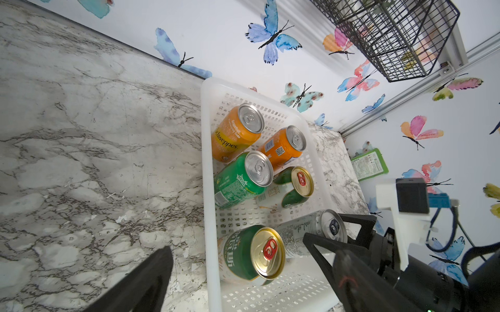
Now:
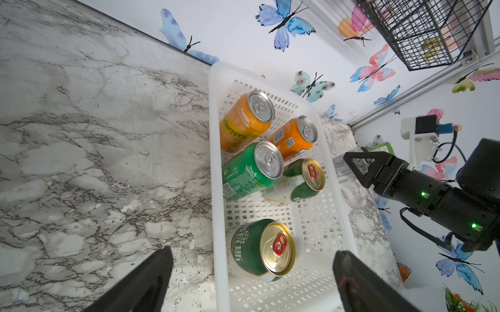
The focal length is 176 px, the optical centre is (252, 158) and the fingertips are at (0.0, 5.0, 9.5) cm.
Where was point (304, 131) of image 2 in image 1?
[292, 140]
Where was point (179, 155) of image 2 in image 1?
[173, 166]
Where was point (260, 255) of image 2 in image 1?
[250, 260]
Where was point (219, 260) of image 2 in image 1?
[211, 265]
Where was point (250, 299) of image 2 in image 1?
[243, 305]
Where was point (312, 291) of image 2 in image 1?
[304, 295]
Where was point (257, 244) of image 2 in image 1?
[248, 249]
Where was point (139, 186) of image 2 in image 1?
[134, 197]
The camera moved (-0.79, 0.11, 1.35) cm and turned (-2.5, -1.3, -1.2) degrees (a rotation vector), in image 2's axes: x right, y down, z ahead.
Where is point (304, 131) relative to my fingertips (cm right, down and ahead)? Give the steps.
Same point in image 1: (292, 140)
Lens distortion: small
Corrected for the turn = (292, 140) rotated by (2.5, 1.3, 1.2) degrees = (297, 133)
Disparity in x = 297 - 304 = -7 px, too small to triangulate
Depth by eye: about 31.6 cm
Right of the camera: about 9.3 cm
Down from the camera: about -4.6 cm
From the fingertips = (right, down, depth) - fingertips = (9.3, -4.6, 31.6) - (0.0, 5.0, 9.5) = (9.3, -9.6, 22.1) cm
Is that point where the fingertips would close? no
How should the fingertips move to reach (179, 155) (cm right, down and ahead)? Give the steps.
Same point in image 1: (173, 166)
Lens distortion: small
Corrected for the turn = (173, 166) rotated by (2.5, 1.3, 1.2) degrees = (178, 157)
Disparity in y = 157 - 155 = 2 px, too small to triangulate
Depth by eye: about 29.7 cm
Right of the camera = (x - centre x) * depth / focal length = (179 - 252) * 29.7 / 176 = -12.3 cm
Down from the camera = (y - centre y) * depth / focal length = (155 - 158) * 29.7 / 176 = -0.5 cm
From the fingertips = (right, down, depth) - fingertips = (-12.3, -0.5, 29.7) - (0.0, 5.0, 9.5) = (-12.3, -5.5, 20.2) cm
Is that point where the fingertips would close? no
